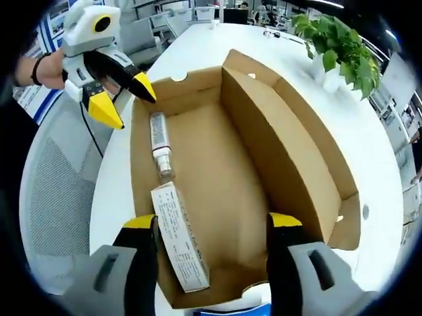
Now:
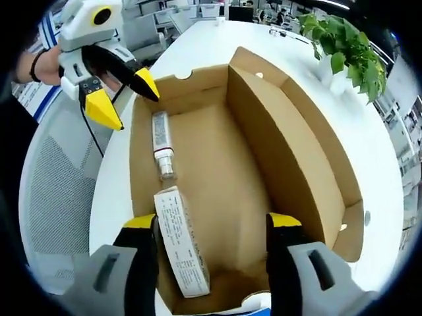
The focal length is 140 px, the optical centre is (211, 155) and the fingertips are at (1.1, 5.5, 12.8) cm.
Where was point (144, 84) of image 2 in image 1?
[141, 87]
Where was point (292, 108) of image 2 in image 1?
[284, 106]
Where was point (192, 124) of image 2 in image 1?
[188, 123]
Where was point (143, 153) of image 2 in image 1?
[142, 152]
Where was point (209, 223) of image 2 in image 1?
[207, 217]
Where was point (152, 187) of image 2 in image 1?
[152, 184]
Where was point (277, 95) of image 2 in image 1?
[270, 95]
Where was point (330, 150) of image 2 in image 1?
[322, 145]
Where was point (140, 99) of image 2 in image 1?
[138, 101]
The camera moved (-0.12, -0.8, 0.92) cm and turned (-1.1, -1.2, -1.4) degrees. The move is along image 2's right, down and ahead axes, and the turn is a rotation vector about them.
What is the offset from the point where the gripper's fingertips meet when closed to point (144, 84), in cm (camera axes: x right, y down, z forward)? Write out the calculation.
Match in image 1: (141, 87)
Lens distortion: too large to triangulate
Depth by eye ≈ 13.3 cm
Right of the camera ≈ -7.9 cm
Down from the camera ≈ -8.3 cm
From the fingertips = (right, down, depth) − fingertips = (-7.9, -8.3, 13.3) − (1.1, 5.5, 12.8) = (-9.0, -13.8, 0.5) cm
Between the fingers? no
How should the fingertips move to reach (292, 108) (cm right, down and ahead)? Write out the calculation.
Match in image 1: (284, 106)
Lens distortion: too large to triangulate
Depth by eye ≈ 21.8 cm
Right of the camera ≈ 15.1 cm
Down from the camera ≈ -8.8 cm
From the fingertips = (right, down, depth) − fingertips = (15.1, -8.8, 21.8) − (1.1, 5.5, 12.8) = (14.0, -14.3, 9.0) cm
Between the fingers? no
